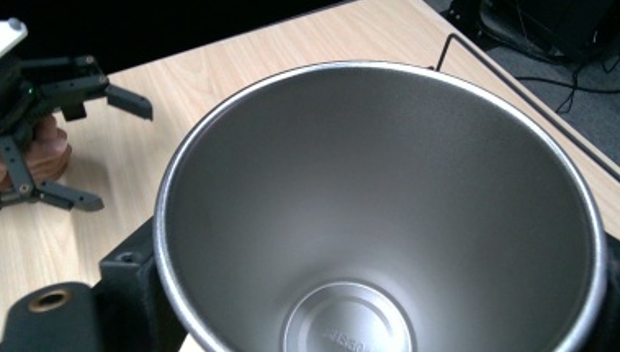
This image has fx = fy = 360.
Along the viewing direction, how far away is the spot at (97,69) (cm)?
approximately 32.5 centimeters

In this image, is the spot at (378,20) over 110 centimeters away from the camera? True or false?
false

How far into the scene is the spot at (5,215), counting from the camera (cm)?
approximately 34.6 centimeters

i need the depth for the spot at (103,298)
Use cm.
approximately 6.6 centimeters

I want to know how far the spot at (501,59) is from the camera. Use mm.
approximately 1429 millimeters

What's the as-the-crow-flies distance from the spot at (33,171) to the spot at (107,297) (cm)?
approximately 33.2 centimeters

